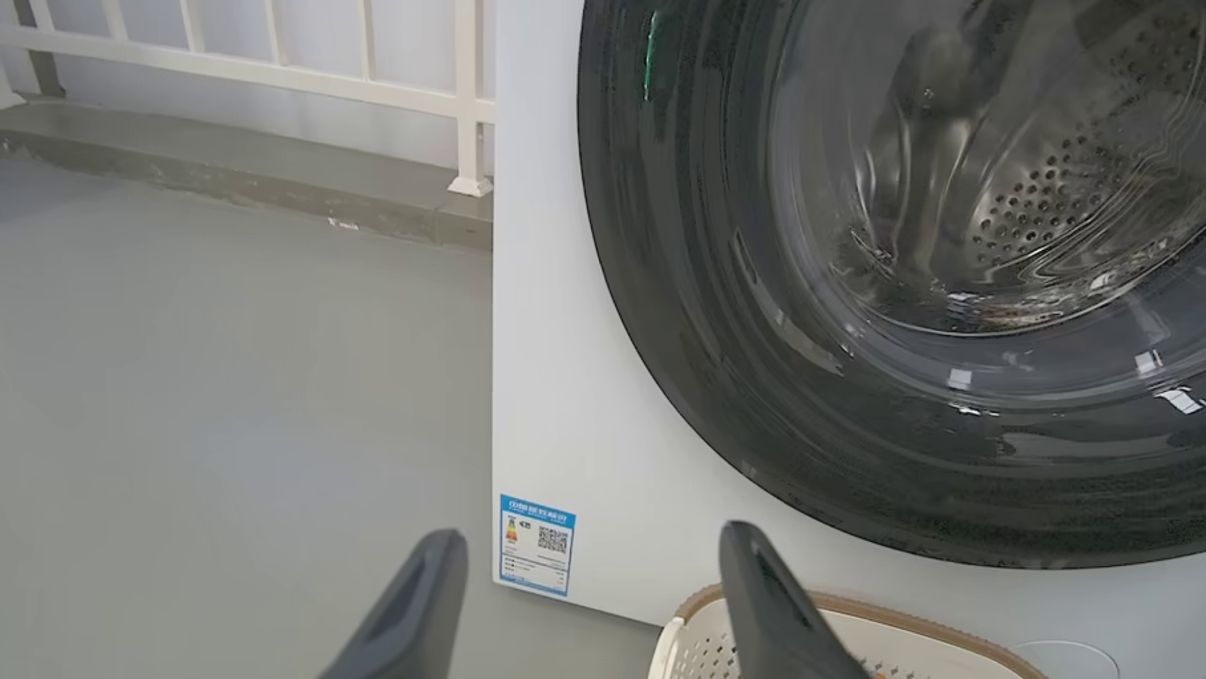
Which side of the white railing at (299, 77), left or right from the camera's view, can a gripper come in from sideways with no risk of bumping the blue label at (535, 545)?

left

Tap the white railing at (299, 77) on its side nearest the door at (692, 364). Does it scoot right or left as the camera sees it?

left

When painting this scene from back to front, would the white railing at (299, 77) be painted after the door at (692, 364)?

no

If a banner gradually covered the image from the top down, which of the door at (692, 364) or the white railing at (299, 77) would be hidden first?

the white railing

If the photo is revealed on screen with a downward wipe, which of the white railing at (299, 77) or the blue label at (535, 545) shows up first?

the white railing

